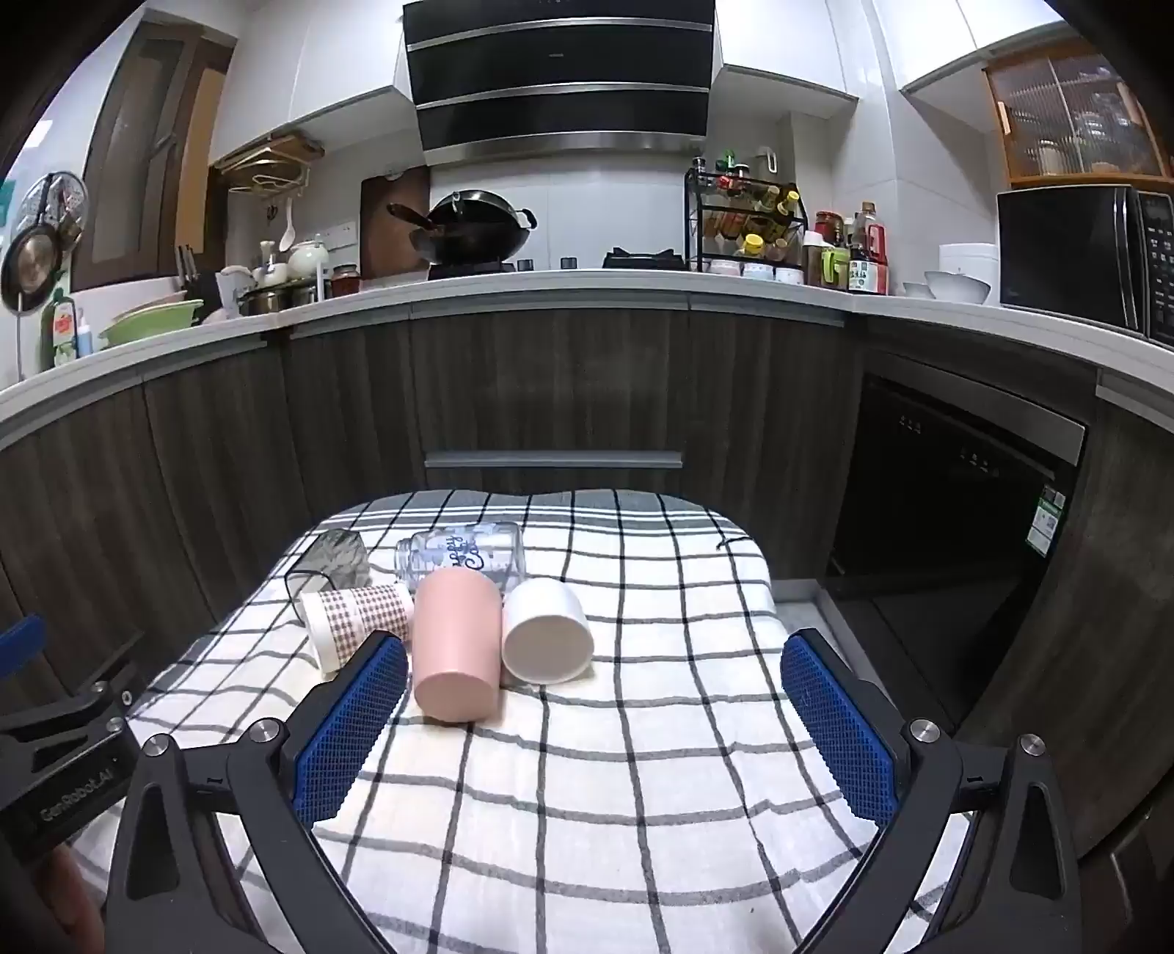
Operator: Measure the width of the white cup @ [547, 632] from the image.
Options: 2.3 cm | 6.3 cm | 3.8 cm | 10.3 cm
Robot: 6.3 cm
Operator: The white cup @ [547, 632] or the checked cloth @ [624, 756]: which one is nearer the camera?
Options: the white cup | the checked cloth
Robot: the checked cloth
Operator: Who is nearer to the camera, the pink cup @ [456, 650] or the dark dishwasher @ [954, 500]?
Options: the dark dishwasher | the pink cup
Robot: the pink cup
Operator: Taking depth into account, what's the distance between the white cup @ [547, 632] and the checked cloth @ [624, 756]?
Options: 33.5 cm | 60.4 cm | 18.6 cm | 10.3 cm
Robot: 10.3 cm
